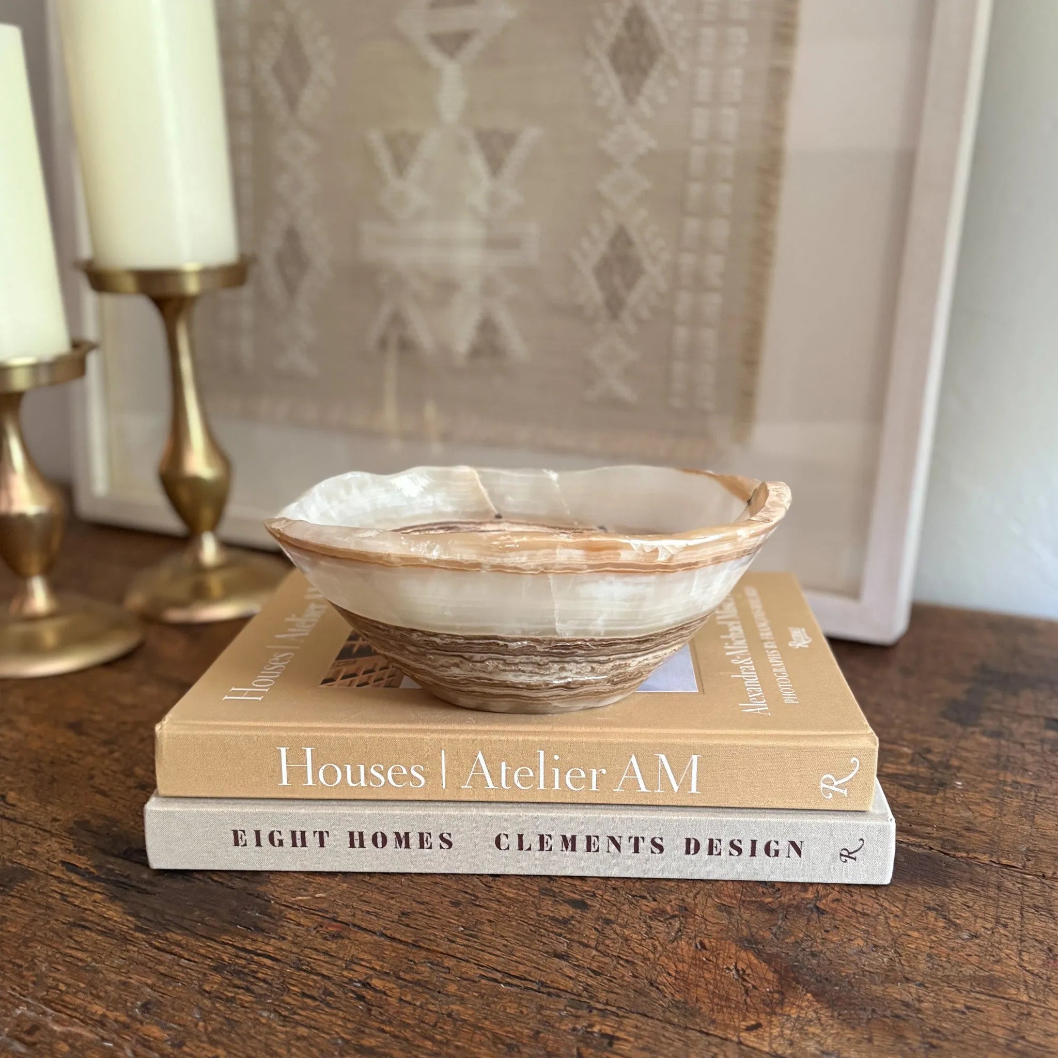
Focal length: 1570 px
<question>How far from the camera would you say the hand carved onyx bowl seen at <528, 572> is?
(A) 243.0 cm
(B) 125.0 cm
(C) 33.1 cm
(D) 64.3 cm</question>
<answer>(D) 64.3 cm</answer>
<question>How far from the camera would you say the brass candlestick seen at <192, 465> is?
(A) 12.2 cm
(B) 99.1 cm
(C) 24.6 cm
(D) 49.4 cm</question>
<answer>(B) 99.1 cm</answer>
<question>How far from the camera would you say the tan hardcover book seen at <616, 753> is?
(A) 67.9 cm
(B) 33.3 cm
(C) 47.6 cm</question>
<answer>(A) 67.9 cm</answer>
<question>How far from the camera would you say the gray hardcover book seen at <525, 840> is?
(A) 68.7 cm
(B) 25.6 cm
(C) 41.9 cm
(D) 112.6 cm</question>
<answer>(A) 68.7 cm</answer>
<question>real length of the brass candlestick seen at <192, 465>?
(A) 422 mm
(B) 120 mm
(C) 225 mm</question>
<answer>(C) 225 mm</answer>
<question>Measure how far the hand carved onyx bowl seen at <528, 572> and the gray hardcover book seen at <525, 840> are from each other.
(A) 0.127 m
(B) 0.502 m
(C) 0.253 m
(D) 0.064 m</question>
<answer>(A) 0.127 m</answer>
